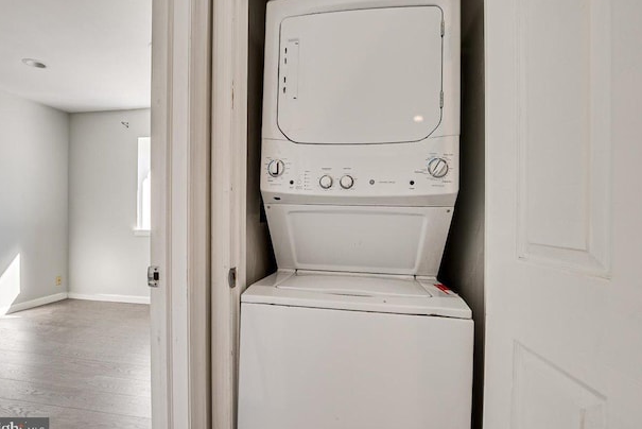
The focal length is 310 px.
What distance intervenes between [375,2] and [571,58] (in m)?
0.74

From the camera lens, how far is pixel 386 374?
2.84 feet

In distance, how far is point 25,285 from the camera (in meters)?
3.73

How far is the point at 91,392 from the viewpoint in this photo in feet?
6.45

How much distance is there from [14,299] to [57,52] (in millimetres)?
2878

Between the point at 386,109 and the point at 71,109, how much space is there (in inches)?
189

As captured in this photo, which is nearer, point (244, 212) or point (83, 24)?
point (244, 212)

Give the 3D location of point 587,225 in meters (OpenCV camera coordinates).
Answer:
(0.42, 0.02, 0.50)

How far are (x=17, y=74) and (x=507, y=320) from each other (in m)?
4.50

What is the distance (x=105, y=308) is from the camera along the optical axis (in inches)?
151

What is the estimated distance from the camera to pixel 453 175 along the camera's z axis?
1015 mm

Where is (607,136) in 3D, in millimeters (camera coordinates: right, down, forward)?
(408, -111, 456)

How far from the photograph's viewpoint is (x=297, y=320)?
92 centimetres

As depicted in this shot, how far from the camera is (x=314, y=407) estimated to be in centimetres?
90

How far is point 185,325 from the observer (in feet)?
2.98

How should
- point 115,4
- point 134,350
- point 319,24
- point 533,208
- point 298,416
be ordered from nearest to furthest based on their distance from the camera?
point 533,208 → point 298,416 → point 319,24 → point 115,4 → point 134,350

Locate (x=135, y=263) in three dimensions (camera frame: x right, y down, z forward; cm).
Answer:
(-245, 65, 409)

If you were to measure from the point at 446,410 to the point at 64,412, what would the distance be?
2105mm

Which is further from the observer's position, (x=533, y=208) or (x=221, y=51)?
(x=221, y=51)

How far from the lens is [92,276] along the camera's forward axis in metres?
4.22

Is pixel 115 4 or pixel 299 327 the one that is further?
pixel 115 4

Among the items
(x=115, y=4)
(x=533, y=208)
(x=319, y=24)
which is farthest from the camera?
(x=115, y=4)

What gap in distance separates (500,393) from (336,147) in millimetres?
818
